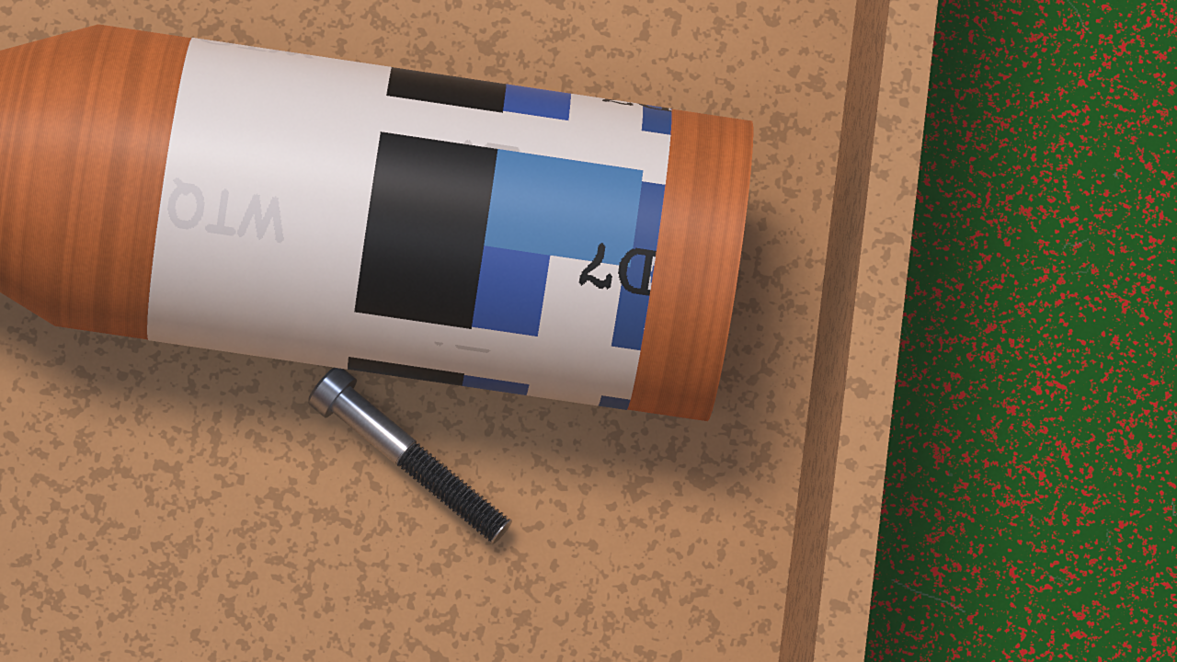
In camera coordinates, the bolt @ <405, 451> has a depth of 93.2 centimetres.
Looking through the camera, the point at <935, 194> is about 96.9 centimetres away.
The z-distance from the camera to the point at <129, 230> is 89.7 centimetres.
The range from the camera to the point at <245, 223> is 89.7 centimetres.
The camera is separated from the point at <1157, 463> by 95.4 centimetres.
